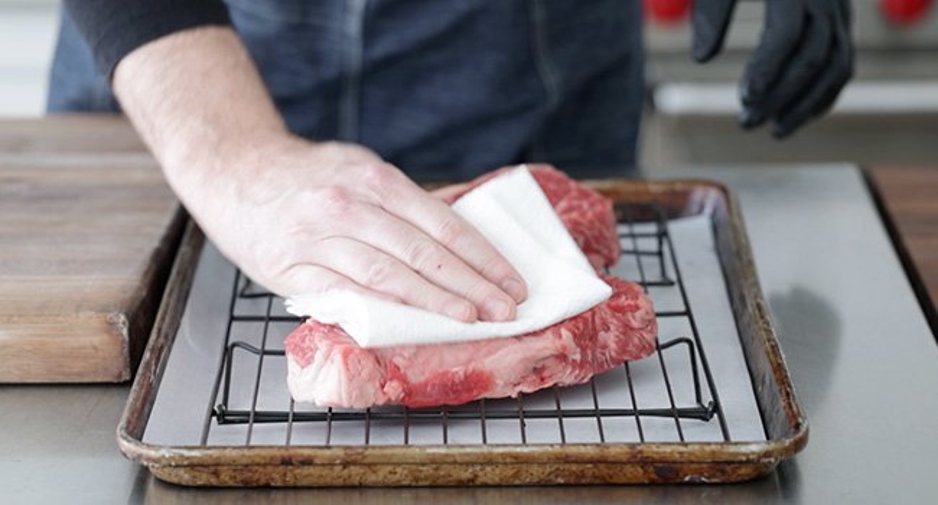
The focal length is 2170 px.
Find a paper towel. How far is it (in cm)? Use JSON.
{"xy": [515, 241], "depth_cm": 114.7}
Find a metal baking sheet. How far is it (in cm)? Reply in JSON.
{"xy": [505, 430], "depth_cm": 106.1}
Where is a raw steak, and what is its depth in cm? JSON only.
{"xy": [471, 362], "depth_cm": 107.0}
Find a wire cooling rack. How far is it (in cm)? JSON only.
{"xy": [487, 417], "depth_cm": 106.5}
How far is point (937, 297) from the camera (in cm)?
121.3
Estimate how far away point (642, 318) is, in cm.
111.3
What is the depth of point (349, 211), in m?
1.130
